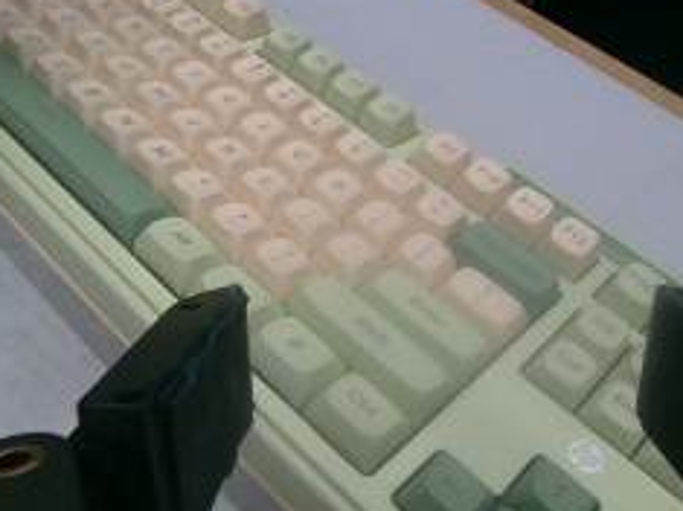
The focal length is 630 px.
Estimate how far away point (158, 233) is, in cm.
17.5
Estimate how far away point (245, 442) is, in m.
0.16
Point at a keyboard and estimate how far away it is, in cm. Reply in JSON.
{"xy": [199, 158], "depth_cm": 20.7}
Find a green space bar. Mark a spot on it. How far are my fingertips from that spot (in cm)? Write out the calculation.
Where the fingertips would meet: pixel (446, 347), depth ~ 11.2 cm
Green space bar: pixel (97, 175), depth ~ 18.6 cm
Forward = object depth - fingertip depth = 18.6 - 11.2 = 7.4 cm
Right of the fingertips ~ -9.7 cm
Down from the fingertips ~ -4.6 cm
Total distance = sqrt(forward**2 + right**2 + down**2) = sqrt(7.4**2 + (-9.7)**2 + (-4.6)**2) = 13.0 cm
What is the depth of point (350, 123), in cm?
24.4
